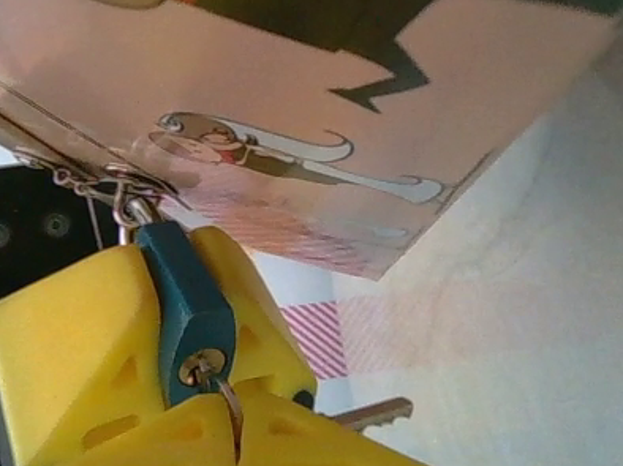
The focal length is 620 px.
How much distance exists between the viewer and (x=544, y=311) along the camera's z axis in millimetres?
254

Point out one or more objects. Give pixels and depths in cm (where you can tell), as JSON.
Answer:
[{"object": "key", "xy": [373, 413]}, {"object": "padlock", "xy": [187, 297], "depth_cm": 9.6}]

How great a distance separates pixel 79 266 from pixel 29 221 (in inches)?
3.38

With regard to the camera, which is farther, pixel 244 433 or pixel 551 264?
pixel 551 264

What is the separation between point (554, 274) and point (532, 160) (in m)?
0.043

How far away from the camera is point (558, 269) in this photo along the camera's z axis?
0.788 feet

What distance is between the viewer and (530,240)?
0.256m

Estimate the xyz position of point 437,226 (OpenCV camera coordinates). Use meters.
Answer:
(0.067, -0.004, 0.349)

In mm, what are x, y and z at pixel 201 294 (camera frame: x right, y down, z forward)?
(-17, 10, 97)

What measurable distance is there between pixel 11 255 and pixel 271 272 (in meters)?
0.573

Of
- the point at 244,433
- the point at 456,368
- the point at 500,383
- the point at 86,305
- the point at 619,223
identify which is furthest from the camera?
the point at 456,368

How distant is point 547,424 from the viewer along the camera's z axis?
265 mm

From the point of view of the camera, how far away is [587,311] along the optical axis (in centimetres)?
22.7

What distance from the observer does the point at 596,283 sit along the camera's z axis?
219 millimetres

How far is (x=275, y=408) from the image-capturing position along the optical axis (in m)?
0.085

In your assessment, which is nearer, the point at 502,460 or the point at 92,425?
the point at 92,425

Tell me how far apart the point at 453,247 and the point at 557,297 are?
9.4cm

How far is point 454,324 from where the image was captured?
0.349 metres
